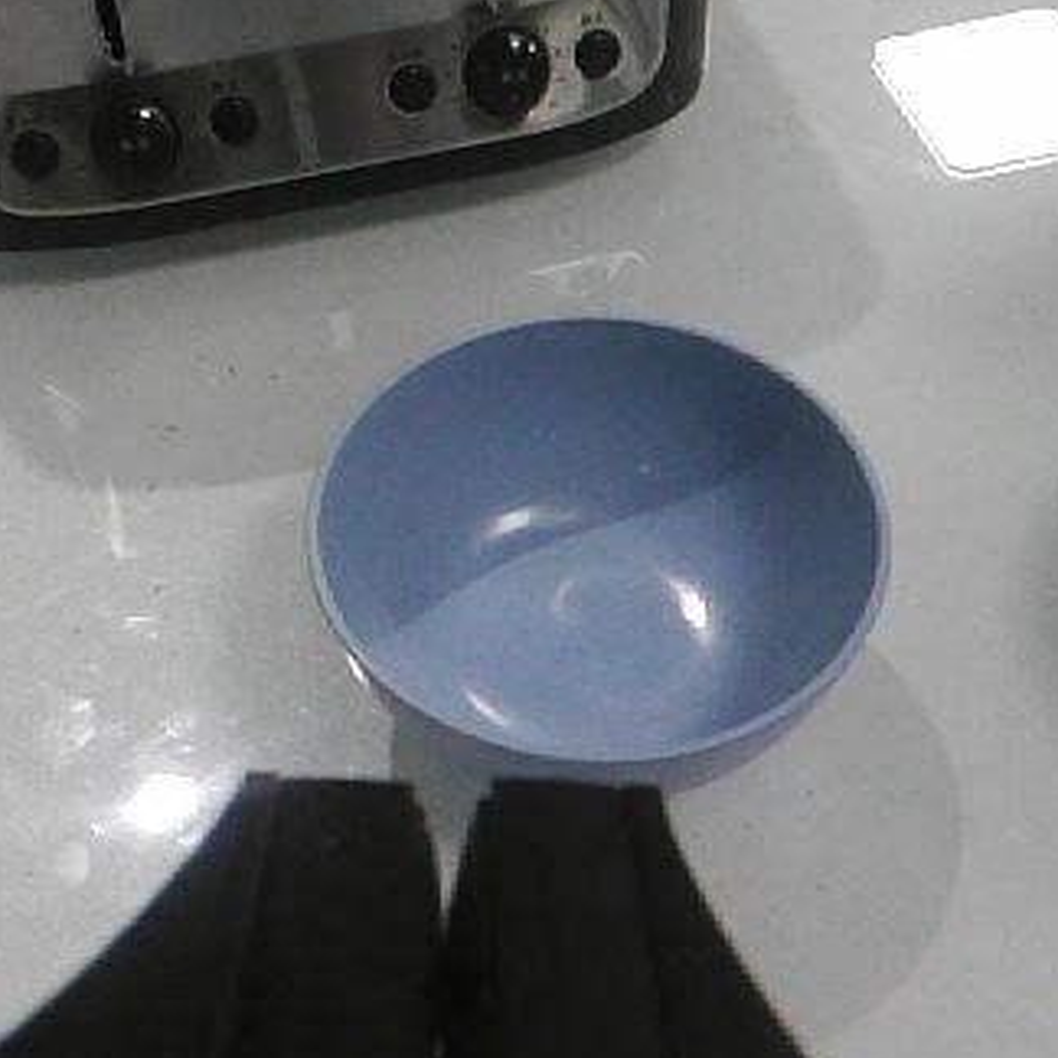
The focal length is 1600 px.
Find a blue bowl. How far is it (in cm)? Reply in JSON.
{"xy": [599, 546], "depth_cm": 42.9}
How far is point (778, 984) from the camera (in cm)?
36.0
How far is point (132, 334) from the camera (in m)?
0.50
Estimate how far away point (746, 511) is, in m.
0.42
